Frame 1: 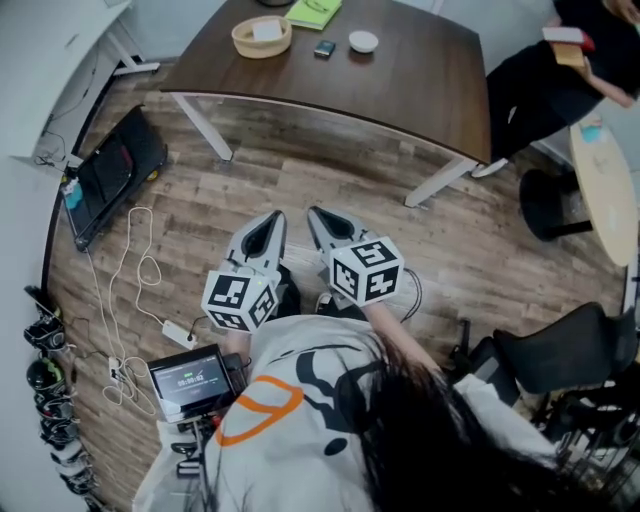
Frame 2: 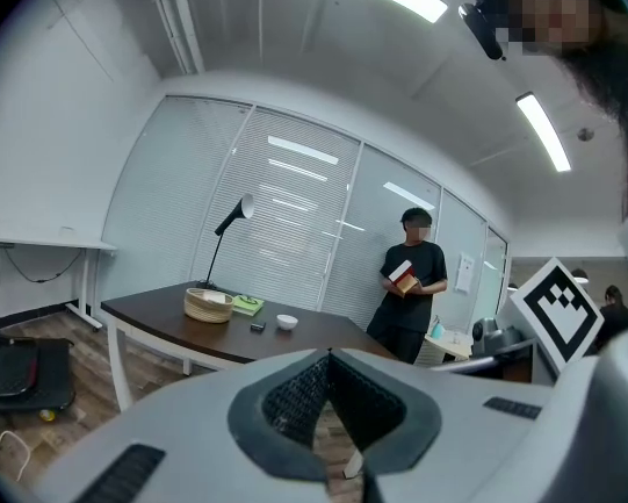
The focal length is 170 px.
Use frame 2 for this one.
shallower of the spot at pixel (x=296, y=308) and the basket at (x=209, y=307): The basket at (x=209, y=307)
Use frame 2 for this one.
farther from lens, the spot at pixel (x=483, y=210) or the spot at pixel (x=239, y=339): The spot at pixel (x=483, y=210)
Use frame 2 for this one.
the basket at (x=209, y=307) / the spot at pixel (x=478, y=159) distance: 3.4 meters
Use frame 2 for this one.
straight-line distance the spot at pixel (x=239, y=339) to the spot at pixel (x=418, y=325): 1.1 meters
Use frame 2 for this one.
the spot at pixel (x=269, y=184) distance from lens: 1.4 meters
